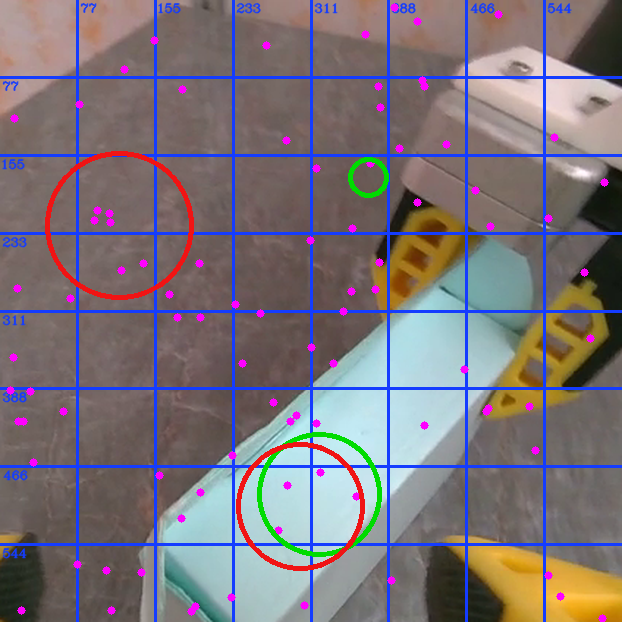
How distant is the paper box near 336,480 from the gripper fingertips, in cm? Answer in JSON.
{"estimate_cm": 8}
